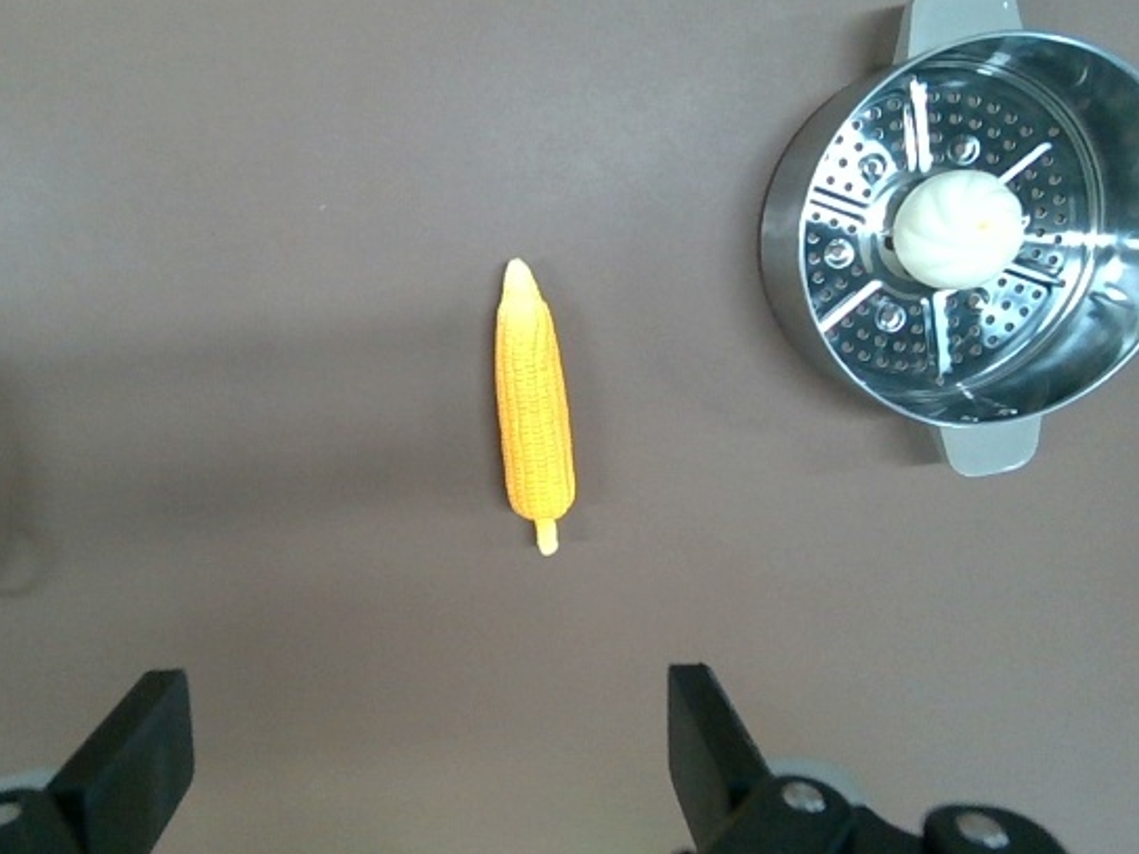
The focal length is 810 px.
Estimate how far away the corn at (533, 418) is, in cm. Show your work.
Actual size ~ 21.8 cm
Opposite edges: (518, 258), (547, 555)
Size in pixels = sqrt((547 - 518)**2 + (555 - 258)**2) = 298 px
Distance = focal length * actual size / size in pixels = 810 * 21.8 / 298 = 59.3 cm
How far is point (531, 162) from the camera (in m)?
0.558
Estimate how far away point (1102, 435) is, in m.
0.588
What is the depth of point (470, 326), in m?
0.582
